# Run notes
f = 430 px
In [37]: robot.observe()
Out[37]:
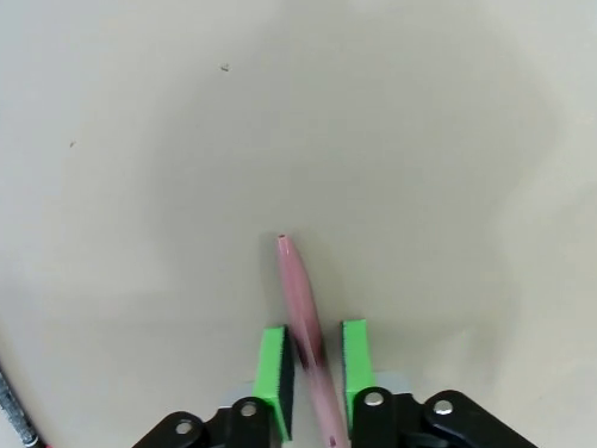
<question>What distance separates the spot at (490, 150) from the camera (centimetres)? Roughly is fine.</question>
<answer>About 13 centimetres.</answer>
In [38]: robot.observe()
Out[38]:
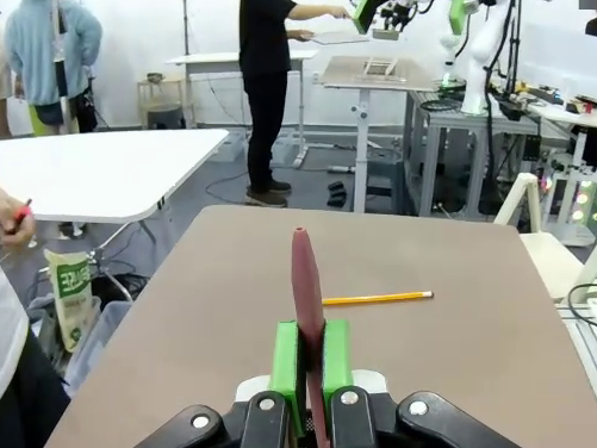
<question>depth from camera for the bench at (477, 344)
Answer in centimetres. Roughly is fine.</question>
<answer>About 49 centimetres.</answer>
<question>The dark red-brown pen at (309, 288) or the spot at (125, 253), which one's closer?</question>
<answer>The dark red-brown pen at (309, 288).</answer>
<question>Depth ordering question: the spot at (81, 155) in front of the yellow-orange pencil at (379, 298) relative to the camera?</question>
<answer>No.</answer>
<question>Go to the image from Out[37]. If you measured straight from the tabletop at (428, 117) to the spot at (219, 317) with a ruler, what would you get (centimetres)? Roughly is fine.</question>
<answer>About 10 centimetres.</answer>
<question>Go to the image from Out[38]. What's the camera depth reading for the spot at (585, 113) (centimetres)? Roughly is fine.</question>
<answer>About 195 centimetres.</answer>
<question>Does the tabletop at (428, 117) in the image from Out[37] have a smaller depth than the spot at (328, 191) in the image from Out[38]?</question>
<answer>Yes.</answer>
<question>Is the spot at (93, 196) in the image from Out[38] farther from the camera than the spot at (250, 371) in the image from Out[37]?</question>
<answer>Yes.</answer>
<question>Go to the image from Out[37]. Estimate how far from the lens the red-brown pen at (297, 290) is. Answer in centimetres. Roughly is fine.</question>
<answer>About 15 centimetres.</answer>
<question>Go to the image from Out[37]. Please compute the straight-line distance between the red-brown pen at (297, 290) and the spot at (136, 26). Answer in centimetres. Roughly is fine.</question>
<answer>About 10 centimetres.</answer>
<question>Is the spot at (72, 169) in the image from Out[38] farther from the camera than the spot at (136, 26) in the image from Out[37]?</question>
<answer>Yes.</answer>
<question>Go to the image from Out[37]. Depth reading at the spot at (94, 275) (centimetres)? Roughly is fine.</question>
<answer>About 15 centimetres.</answer>
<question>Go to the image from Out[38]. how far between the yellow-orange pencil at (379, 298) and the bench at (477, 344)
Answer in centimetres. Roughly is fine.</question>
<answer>About 15 centimetres.</answer>
